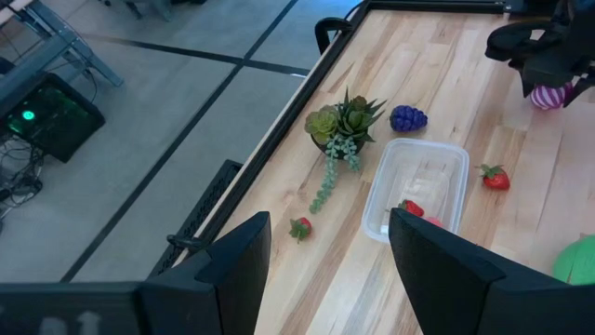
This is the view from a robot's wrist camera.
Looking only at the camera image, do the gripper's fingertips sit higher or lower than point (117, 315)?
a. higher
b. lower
a
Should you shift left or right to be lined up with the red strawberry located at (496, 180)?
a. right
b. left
a
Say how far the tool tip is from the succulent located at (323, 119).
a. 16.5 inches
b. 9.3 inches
a
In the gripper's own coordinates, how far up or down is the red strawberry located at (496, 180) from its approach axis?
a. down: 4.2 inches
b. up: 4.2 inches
a
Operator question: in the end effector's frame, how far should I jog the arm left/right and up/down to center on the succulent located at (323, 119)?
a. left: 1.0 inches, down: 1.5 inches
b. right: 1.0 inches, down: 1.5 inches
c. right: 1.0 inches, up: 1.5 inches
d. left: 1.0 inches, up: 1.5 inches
b
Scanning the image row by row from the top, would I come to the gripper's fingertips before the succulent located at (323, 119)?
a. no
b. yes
a
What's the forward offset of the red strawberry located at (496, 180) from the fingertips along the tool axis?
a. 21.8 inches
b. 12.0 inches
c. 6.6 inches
b
